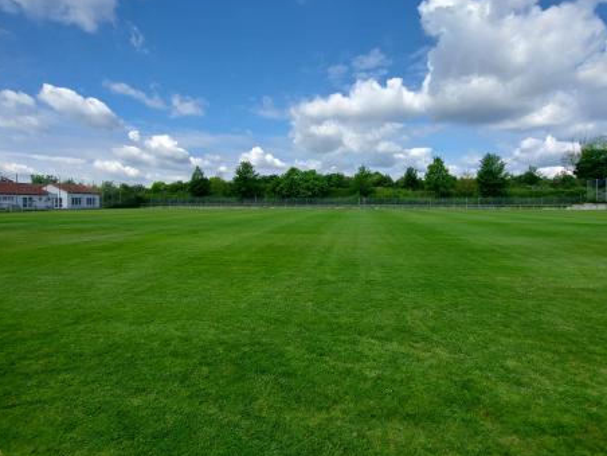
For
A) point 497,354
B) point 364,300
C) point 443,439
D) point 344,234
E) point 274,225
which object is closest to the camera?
point 443,439

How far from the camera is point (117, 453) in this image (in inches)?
116

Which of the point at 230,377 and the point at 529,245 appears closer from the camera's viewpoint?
the point at 230,377

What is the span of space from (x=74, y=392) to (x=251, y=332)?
214 centimetres

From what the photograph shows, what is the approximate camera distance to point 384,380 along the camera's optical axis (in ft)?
13.0

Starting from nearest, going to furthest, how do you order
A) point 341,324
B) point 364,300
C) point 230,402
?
point 230,402 → point 341,324 → point 364,300

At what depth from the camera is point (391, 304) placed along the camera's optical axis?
647cm

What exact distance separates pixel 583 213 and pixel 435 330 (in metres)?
47.6

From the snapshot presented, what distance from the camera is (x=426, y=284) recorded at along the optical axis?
7.80 metres

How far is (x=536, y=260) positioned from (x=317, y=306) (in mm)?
7579

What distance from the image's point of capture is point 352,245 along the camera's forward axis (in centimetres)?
1394

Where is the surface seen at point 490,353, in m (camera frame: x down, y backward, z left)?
(1.51, -4.52, -2.29)

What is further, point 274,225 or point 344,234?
point 274,225

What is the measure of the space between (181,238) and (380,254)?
908 centimetres

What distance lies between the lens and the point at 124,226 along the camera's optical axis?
929 inches

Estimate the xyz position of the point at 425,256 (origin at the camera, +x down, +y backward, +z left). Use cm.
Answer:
(85, -1128, -376)

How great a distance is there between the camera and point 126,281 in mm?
8239

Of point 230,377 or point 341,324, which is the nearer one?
point 230,377

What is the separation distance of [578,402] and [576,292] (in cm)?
456

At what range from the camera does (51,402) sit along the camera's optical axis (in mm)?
3635

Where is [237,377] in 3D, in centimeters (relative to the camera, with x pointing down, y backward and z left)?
(159, -405, 71)

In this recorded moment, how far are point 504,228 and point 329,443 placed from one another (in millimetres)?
20845

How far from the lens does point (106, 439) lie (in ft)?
10.2
